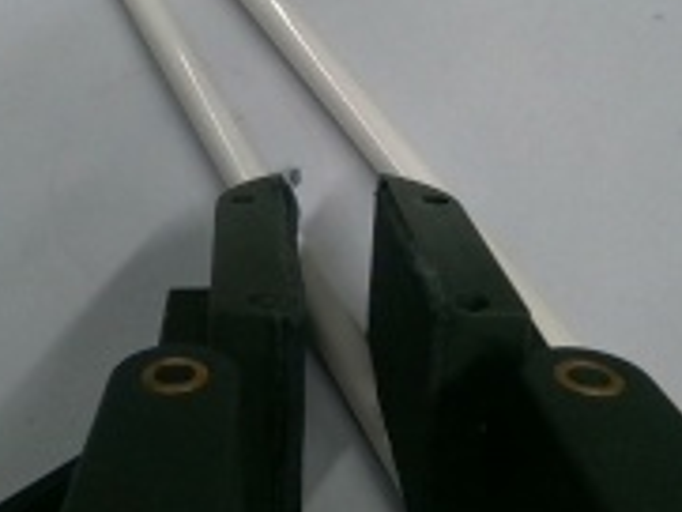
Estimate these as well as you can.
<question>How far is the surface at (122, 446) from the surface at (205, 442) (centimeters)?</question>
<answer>0.6 cm</answer>
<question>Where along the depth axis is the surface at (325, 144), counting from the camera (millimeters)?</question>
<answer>124 mm</answer>
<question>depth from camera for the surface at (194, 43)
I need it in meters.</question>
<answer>0.125 m</answer>
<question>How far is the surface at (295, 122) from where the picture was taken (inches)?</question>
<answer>4.9 in</answer>
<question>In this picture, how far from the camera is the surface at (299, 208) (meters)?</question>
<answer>0.108 m</answer>
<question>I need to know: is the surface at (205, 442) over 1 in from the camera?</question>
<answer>yes</answer>
